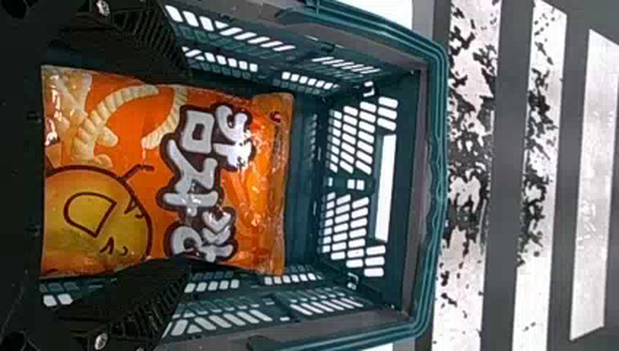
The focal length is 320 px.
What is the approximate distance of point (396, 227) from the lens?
24.0cm

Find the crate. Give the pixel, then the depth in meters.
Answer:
(429, 182), 0.220 meters

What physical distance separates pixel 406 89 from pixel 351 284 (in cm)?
17.7

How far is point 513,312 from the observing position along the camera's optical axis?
6.301 feet

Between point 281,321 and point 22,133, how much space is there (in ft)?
0.57

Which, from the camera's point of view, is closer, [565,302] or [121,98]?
[121,98]

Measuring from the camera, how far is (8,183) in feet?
0.33

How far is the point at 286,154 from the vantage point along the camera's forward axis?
297mm

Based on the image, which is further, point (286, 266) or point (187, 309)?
point (286, 266)

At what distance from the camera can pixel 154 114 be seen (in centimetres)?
22.8

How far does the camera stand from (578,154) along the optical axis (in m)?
2.26

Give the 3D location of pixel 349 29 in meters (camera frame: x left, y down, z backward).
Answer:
(-0.024, -0.085, -0.186)

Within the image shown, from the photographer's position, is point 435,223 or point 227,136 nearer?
point 435,223

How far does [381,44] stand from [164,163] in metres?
0.17

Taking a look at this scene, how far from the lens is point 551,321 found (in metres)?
2.15

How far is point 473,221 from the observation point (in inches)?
67.09

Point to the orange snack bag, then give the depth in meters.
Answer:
(156,176), 0.224 meters

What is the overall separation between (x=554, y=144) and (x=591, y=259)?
1.07 meters

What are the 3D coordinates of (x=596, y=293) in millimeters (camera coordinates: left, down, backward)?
(-2253, 937, -2470)
